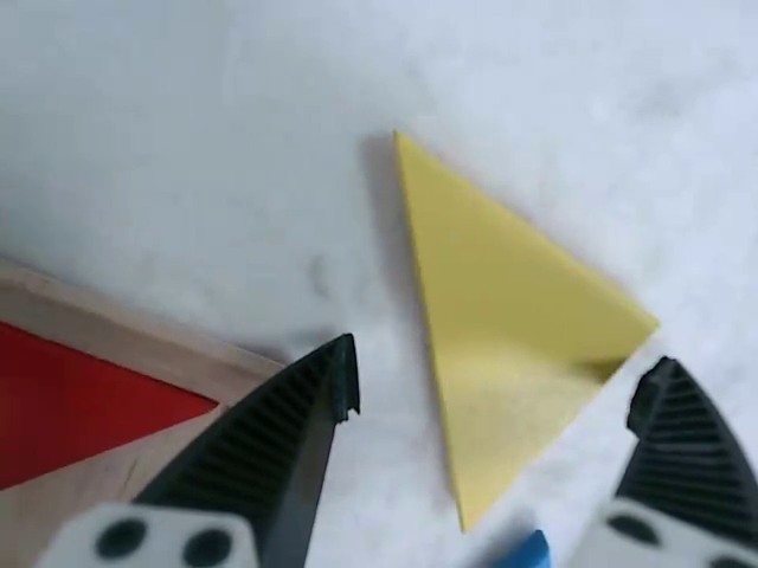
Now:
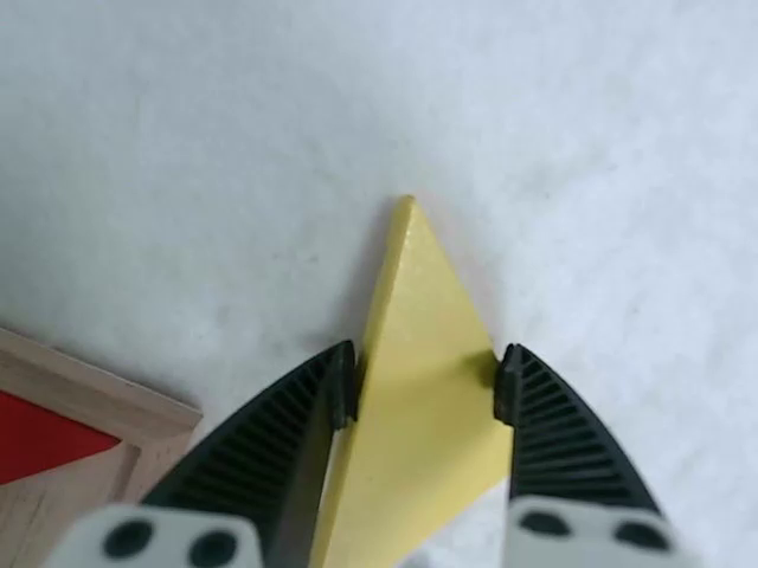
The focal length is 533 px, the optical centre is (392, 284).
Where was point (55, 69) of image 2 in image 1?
[141, 24]
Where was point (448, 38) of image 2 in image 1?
out of view
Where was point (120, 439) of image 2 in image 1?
[218, 402]
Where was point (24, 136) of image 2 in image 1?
[111, 97]
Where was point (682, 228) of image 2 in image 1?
out of view
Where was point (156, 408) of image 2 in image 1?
[253, 374]
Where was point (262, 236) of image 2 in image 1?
[355, 190]
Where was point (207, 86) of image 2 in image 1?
[298, 34]
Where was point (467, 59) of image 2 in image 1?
out of view
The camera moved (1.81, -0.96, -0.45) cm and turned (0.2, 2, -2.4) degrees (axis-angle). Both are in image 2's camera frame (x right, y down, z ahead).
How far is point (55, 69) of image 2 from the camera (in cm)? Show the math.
In image 1: (141, 24)
Lens distortion: small
With the camera's turn undone = (141, 24) rotated by (-0.2, -2, 2.4) degrees = (130, 11)
Shift in x = 130 - 55 = 75 px
Pixels from centre = 130 - 392 = -262 px
Depth = (focal length * move right - pixels from centre * move ahead) / shift = (533 * 1.81 - (-262) * (-0.45)) / 75 = (964.73 - 117.9) / 75 = 846.83 / 75 = 11.3 cm
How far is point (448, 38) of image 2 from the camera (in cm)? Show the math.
In image 1: out of view, so can't triangulate
Depth: about 10.9 cm
